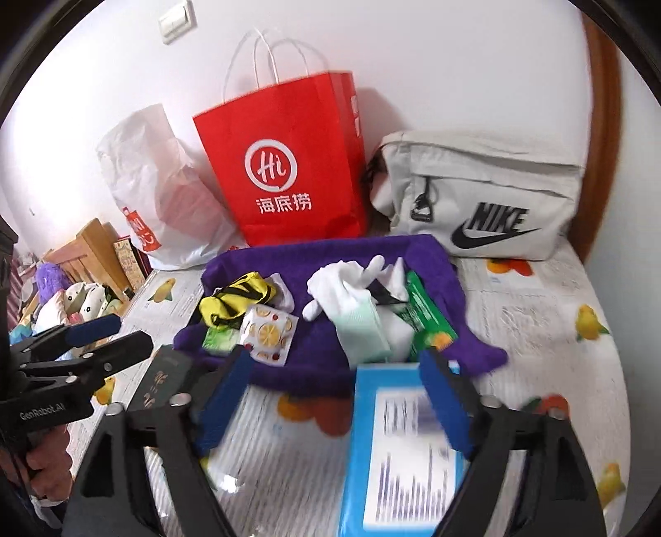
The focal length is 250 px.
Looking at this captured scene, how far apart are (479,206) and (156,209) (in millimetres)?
489

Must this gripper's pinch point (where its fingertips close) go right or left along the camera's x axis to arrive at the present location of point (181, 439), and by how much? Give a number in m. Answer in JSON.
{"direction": "left", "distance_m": 0.046}

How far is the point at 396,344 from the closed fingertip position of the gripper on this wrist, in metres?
0.11

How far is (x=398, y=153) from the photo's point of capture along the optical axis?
0.31 meters

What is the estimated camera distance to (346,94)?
28.7 cm

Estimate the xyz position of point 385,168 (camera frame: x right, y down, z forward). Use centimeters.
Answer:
(7.8, -17.5, 36.4)

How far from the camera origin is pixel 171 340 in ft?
1.12

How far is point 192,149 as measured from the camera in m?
0.44

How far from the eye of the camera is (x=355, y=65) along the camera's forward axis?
303 mm

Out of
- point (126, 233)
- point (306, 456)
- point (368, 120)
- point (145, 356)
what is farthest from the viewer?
point (126, 233)

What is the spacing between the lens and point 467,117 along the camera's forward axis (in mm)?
325

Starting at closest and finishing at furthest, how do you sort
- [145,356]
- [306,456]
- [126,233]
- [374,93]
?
[145,356] → [306,456] → [374,93] → [126,233]

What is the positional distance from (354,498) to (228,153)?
44.3cm

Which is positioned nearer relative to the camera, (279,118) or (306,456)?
(306,456)

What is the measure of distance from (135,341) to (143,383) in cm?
17.0

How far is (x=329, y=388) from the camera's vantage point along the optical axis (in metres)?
0.24

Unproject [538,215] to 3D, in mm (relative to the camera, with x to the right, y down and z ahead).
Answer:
(290, -94, 271)

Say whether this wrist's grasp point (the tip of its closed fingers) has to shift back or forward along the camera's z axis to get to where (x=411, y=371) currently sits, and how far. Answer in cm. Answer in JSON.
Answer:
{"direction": "forward", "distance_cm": 6.6}

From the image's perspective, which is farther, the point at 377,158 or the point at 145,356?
the point at 377,158

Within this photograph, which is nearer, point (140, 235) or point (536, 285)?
point (536, 285)

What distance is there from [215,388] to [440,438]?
16.2 cm

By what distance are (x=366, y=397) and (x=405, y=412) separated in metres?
0.03

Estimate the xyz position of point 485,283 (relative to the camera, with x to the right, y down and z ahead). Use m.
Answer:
(0.213, 0.003, 0.319)

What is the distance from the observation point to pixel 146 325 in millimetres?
377

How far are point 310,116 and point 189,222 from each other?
0.27 meters

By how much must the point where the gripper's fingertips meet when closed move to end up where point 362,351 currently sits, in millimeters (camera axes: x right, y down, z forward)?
(24, 30, 104)

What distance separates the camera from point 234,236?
18.42 inches
